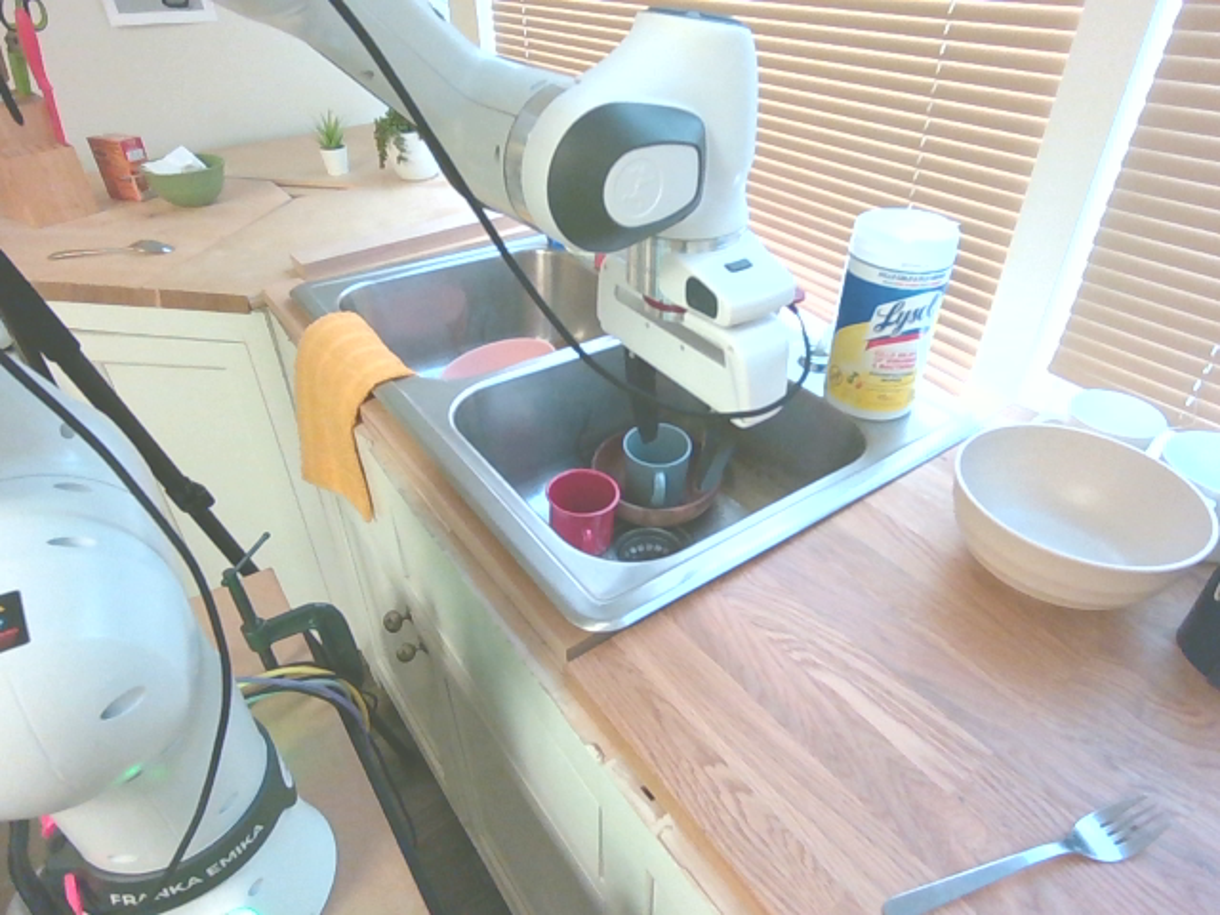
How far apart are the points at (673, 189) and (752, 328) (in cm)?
11.3
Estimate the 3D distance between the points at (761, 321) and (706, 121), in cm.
13.4
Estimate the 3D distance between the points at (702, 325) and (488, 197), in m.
0.165
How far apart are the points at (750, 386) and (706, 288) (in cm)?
7.2
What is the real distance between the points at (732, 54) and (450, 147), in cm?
18.3
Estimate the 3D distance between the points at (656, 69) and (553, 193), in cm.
9.4
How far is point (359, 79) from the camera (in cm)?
42.6
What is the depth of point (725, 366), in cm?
52.8
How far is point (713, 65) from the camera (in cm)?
43.6
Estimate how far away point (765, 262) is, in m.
0.514
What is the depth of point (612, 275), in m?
0.613
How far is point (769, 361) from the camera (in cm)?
51.0
